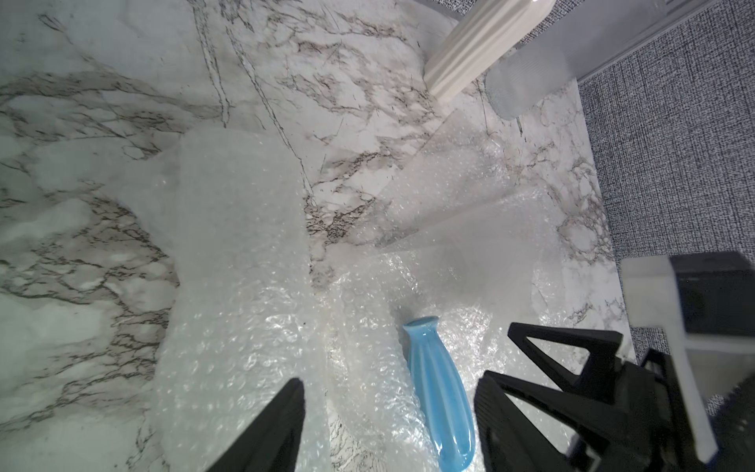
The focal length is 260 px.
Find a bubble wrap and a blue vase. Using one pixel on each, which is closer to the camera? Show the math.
Bubble wrap: at (240, 343), depth: about 14.6 cm
Blue vase: at (436, 379), depth: about 23.4 cm
Comparison: 14.6 < 23.4
Closer: bubble wrap
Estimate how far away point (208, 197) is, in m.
0.156
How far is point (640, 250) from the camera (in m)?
0.613
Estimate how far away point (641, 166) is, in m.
0.596
